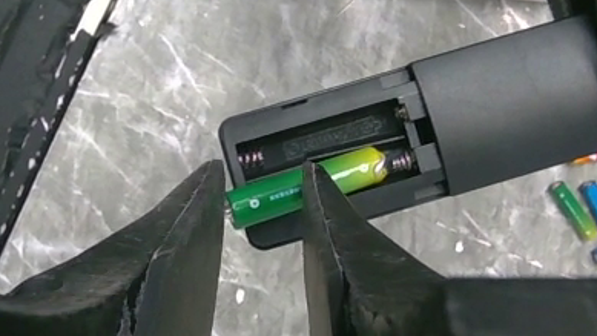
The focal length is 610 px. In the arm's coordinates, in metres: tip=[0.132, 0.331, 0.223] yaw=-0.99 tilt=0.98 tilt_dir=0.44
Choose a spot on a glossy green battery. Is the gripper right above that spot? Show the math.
Glossy green battery: pixel (267, 197)
Going straight down, the gripper lands at: (255, 180)
Offset right in the image ≈ 0.002 m
Offset up in the image ≈ -0.004 m
Image right, in the arm's axes = (cos(yaw), sin(yaw)) = (cos(-0.99), sin(-0.99)) = (0.549, -0.836)
Image up, in the arm's axes = (-sin(yaw), cos(yaw)) = (0.836, 0.549)
Move = offset right · image right + offset up · image up = 0.002 · (0.549, -0.836) + (-0.004) · (0.836, 0.549) = (-0.002, -0.004) m
Target = tip + move = (0.132, 0.331) + (-0.002, -0.004) = (0.130, 0.327) m
Length of the move = √((-0.002)² + (-0.004)²) = 0.004 m
Lined up (within 0.02 m)? 0.004 < 0.02, so yes
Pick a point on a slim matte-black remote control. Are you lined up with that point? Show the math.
Slim matte-black remote control: pixel (501, 97)
Going straight down, the gripper lands at: (255, 180)
Offset right in the image ≈ 0.064 m
Offset up in the image ≈ 0.023 m
Image right, in the arm's axes = (cos(yaw), sin(yaw)) = (cos(-0.99), sin(-0.99)) = (0.549, -0.836)
Image up, in the arm's axes = (-sin(yaw), cos(yaw)) = (0.836, 0.549)
Move = offset right · image right + offset up · image up = 0.064 · (0.549, -0.836) + 0.023 · (0.836, 0.549) = (0.054, -0.041) m
Target = tip + move = (0.132, 0.331) + (0.054, -0.041) = (0.186, 0.290) m
Length of the move = √(0.054² + (-0.041)²) = 0.068 m
Lined up (within 0.02 m)? 0.068 ≥ 0.02, so no
